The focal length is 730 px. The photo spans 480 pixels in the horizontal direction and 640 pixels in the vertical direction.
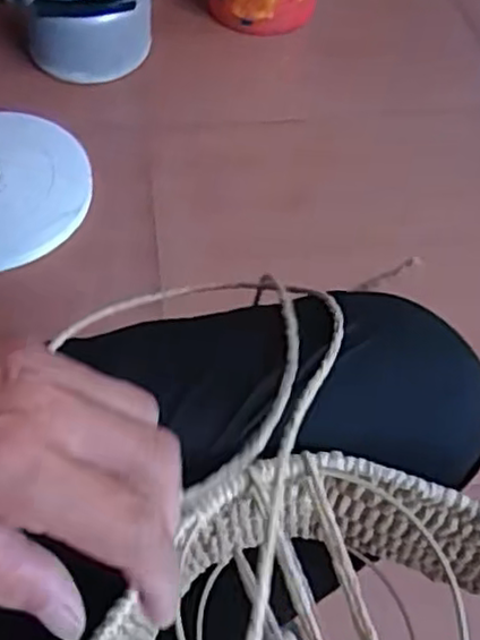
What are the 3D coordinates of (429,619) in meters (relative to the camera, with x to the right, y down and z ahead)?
(0.155, 0.251, 0.698)

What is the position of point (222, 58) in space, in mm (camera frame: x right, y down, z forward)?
(-33, -470, 1284)

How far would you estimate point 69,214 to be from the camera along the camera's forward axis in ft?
3.338

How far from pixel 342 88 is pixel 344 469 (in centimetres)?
96.6

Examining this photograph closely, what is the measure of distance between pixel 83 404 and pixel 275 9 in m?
1.133

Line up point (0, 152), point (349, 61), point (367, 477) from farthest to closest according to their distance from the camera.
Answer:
point (349, 61)
point (0, 152)
point (367, 477)

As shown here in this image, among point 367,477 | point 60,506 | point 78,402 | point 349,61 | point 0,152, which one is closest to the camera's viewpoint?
point 60,506

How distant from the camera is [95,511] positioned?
242 mm

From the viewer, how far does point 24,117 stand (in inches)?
42.41

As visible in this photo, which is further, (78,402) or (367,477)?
(367,477)

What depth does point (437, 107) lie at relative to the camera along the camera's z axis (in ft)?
3.947

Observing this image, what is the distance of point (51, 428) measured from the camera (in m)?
0.245

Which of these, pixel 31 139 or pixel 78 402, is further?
pixel 31 139

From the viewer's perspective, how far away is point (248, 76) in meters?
1.274

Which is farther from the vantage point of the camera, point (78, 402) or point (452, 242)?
point (452, 242)

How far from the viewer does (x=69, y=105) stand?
4.341 ft

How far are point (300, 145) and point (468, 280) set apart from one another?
303 mm

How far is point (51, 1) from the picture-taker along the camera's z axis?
1041 mm

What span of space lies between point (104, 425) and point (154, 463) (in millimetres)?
23

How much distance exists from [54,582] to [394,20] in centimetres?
119.2

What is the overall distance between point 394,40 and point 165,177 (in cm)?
46.3

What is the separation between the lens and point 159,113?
1180 mm

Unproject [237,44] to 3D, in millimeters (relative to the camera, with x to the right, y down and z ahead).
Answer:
(-6, -497, 1291)
